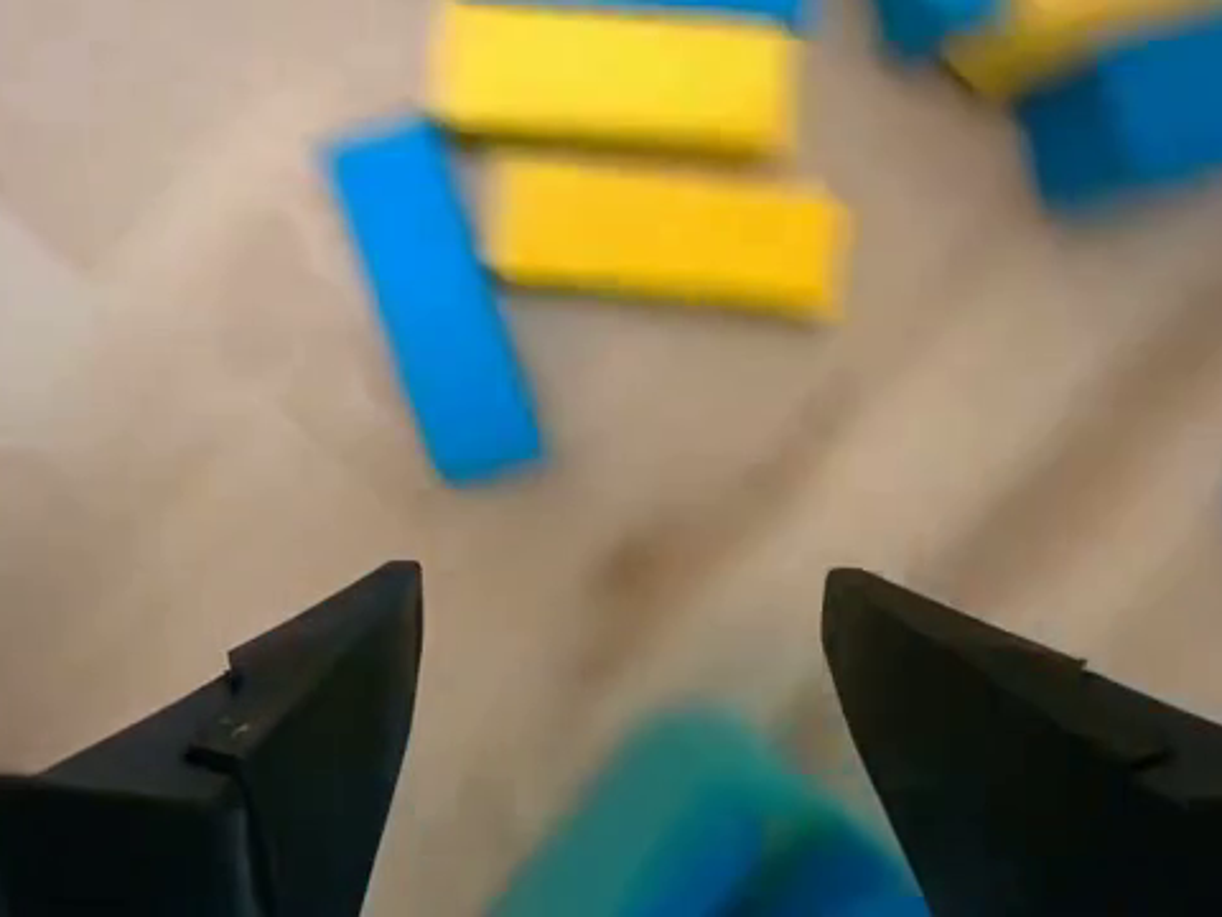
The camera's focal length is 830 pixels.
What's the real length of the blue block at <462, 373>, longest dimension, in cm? 7.7 cm
